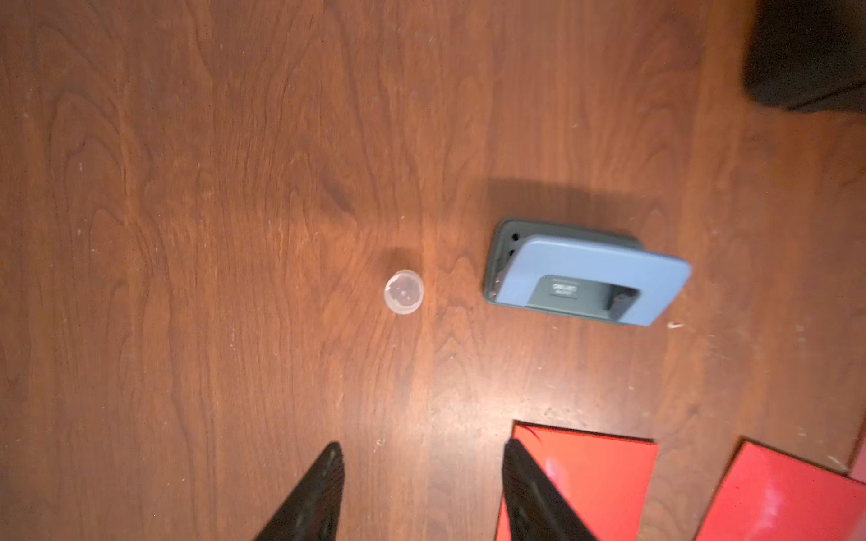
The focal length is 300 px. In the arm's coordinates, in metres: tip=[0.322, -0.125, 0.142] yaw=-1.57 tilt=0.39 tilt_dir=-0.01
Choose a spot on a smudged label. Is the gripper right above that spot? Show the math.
Smudged label: at (564, 287)
Where the gripper would land: (426, 335)
Error right in the image: about 0.098 m
Error up in the image: about 0.034 m
Image right, in the arm's axes = (cos(yaw), sin(yaw)) = (cos(-1.57), sin(-1.57)) = (0.001, -1.000)
Image up, in the arm's axes = (-sin(yaw), cos(yaw)) = (1.000, 0.001)
Move = error right * image right + error up * image up = 0.098 * (0.001, -1.000) + 0.034 * (1.000, 0.001) = (0.034, -0.098) m
New position = tip + move = (0.322, -0.125) + (0.034, -0.098) = (0.356, -0.223) m
Distance to move = sqrt(0.034^2 + (-0.098)^2) = 0.104 m
Lined up (within 0.02 m)? 0.104 >= 0.02, so no
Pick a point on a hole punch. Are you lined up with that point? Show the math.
Hole punch: at (591, 265)
Where the gripper would land: (426, 335)
Error right in the image: about 0.094 m
Error up in the image: about 0.051 m
Image right, in the arm's axes = (cos(yaw), sin(yaw)) = (cos(-1.57), sin(-1.57)) = (0.001, -1.000)
Image up, in the arm's axes = (-sin(yaw), cos(yaw)) = (1.000, 0.001)
Move = error right * image right + error up * image up = 0.094 * (0.001, -1.000) + 0.051 * (1.000, 0.001) = (0.051, -0.094) m
New position = tip + move = (0.322, -0.125) + (0.051, -0.094) = (0.373, -0.219) m
Distance to move = sqrt(0.051^2 + (-0.094)^2) = 0.107 m
Lined up (within 0.02 m)? 0.107 >= 0.02, so no
